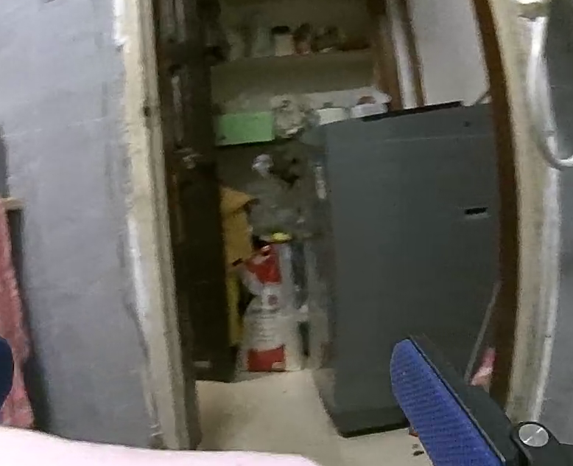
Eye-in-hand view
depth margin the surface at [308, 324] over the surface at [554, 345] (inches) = 35
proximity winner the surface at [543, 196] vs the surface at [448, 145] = surface at [543, 196]
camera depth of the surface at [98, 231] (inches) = 28
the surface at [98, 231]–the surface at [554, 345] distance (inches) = 35
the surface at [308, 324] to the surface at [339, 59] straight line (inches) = 46
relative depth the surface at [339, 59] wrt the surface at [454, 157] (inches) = 33
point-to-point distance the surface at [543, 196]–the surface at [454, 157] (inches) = 15
